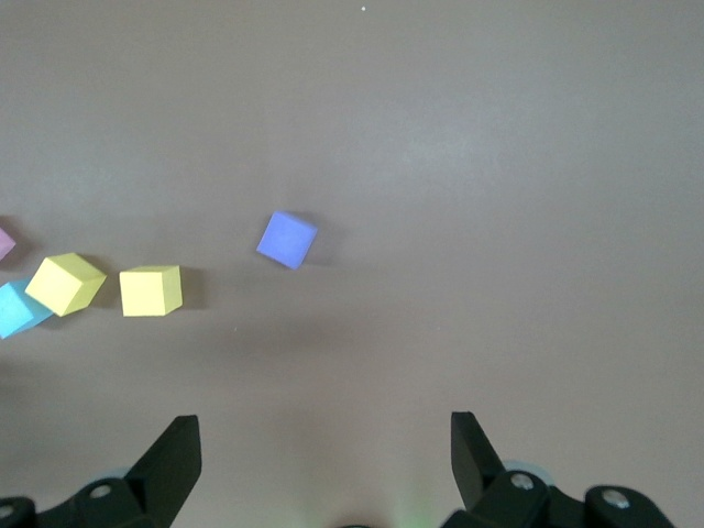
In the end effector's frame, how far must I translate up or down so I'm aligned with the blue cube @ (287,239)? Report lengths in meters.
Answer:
Go 0.048 meters up.
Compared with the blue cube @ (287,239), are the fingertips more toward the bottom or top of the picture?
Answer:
The fingertips are closer to the bottom edge than the blue cube @ (287,239).
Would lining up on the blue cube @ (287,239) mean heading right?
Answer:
no
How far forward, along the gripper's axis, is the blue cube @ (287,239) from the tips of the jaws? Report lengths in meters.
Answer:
About 0.416 meters along the axis.
